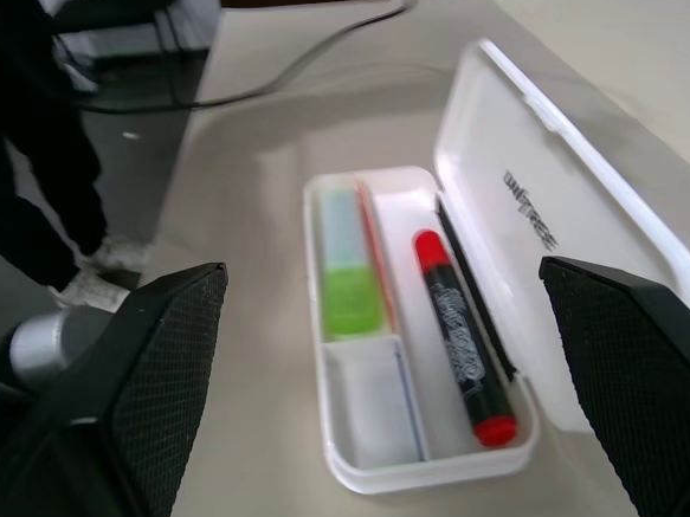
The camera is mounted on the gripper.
Along the optical axis, what's the offset from the spot at pixel (653, 508) to the spot at pixel (574, 377)? Measure in inches. Just the number.
0.9

Let me know whether the spot at pixel (440, 398) is farther from the camera than 3.9 inches.
Yes.

From the camera's point of view, how much farther is the spot at pixel (569, 76) than the spot at pixel (626, 385)? Measure in inches. Just the number.
15.9

Tell me how far into the scene the spot at pixel (386, 195) sits, measured from the camera. Measure in inches. Just the number.
12.9

From the camera, how far is the spot at pixel (72, 350)? Measure in inches. Just the number.
14.4

If you measured straight from the spot at pixel (626, 385) to the spot at pixel (653, 508) with a ruler, what would you get? Measure in inches. Just the number.
0.7

